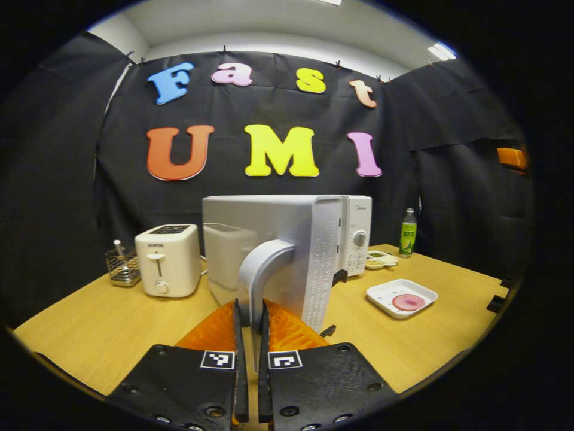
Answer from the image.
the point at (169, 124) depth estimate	0.68 meters.
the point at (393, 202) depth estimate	1.03 meters.
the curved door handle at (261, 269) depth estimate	0.11 meters.
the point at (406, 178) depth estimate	1.05 meters.
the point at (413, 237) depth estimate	0.63 meters.
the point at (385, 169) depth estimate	1.02 meters.
